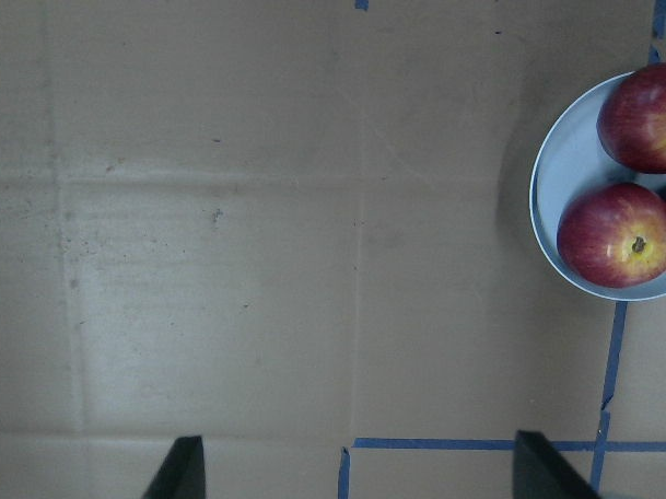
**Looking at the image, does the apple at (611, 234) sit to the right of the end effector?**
Yes.

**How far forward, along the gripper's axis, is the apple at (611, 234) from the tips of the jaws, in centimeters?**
20.7 cm.

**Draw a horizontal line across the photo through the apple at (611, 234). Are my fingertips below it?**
Yes.

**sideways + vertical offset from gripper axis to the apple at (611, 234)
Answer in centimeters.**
Right by 19.7 cm, up by 5.9 cm.

